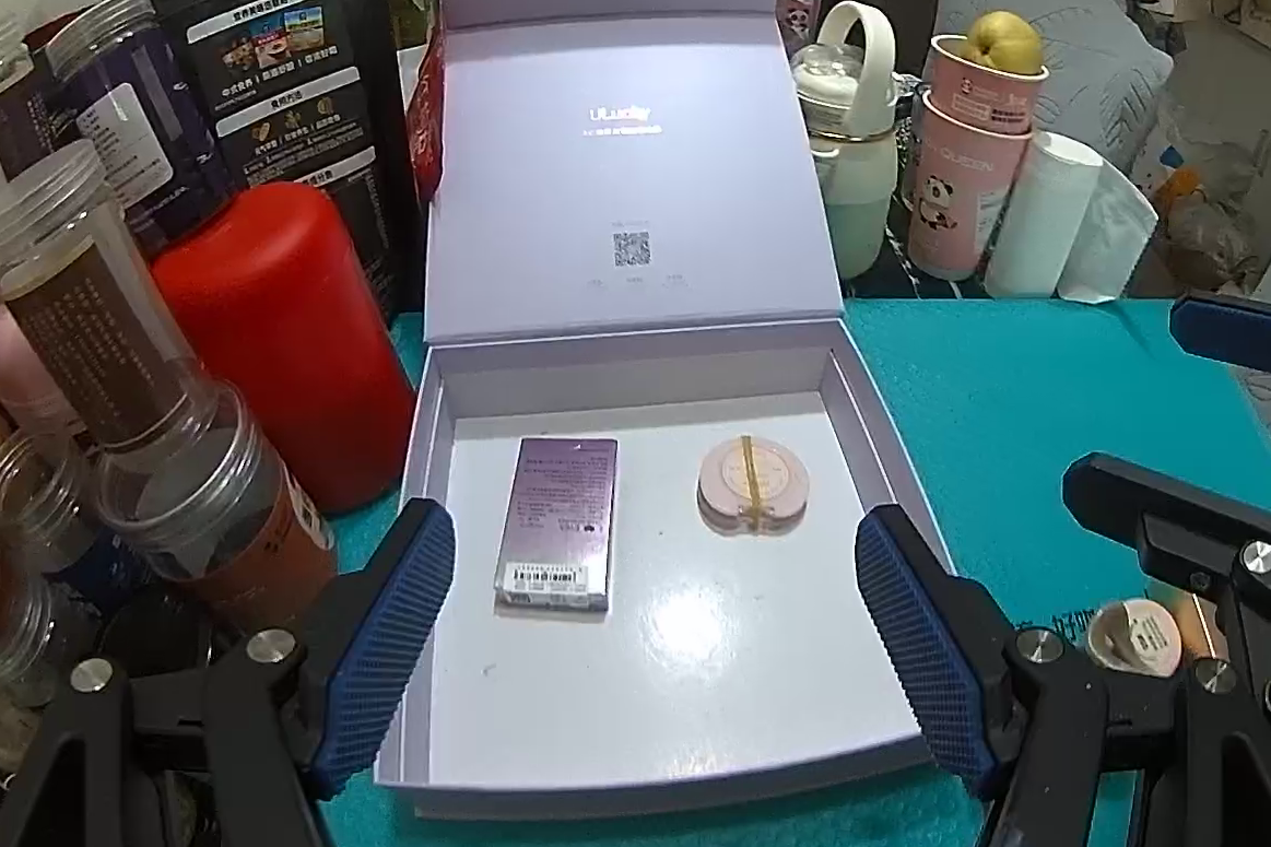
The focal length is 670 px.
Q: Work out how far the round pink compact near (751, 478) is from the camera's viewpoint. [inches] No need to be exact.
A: 13
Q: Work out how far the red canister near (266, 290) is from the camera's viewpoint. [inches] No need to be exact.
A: 10
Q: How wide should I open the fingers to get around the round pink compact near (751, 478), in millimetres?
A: 56
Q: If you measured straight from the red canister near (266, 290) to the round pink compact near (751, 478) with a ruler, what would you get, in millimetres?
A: 239
